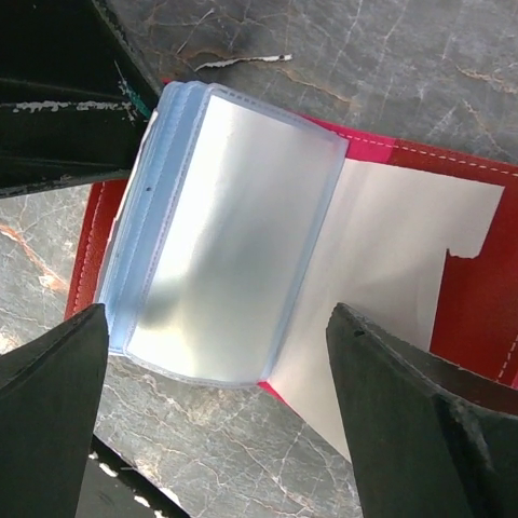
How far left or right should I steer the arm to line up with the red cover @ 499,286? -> right: 8 centimetres
